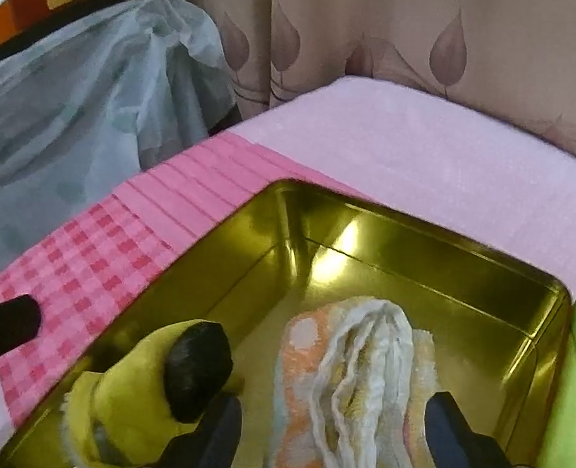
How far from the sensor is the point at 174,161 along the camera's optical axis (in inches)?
14.70

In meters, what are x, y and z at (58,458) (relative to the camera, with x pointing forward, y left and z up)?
(0.140, 0.114, -0.099)

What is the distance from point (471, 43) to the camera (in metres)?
0.351

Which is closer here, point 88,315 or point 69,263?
point 88,315

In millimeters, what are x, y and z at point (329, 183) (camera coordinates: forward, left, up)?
(309, -33, 40)

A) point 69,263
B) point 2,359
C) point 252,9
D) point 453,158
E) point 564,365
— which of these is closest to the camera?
point 564,365

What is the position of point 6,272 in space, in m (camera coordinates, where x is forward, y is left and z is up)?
(0.287, 0.257, -0.022)

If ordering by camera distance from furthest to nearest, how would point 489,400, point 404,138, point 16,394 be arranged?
point 404,138
point 16,394
point 489,400

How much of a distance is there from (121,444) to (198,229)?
17.6 centimetres

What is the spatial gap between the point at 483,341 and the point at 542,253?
0.095 metres

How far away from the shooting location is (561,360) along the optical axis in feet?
0.400

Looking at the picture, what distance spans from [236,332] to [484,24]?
0.376 meters

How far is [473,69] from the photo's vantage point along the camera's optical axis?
1.199 ft

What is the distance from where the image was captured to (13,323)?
123 mm

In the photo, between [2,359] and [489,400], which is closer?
[489,400]

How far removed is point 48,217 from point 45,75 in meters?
0.271

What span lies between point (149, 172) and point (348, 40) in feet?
1.068

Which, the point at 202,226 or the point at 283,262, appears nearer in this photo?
the point at 283,262

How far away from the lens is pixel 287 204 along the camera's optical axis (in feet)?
0.771

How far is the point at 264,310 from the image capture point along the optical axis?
221 millimetres

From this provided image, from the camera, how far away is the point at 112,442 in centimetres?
13.1

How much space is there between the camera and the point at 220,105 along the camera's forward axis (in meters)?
0.846

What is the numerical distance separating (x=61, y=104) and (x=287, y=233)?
2.026ft
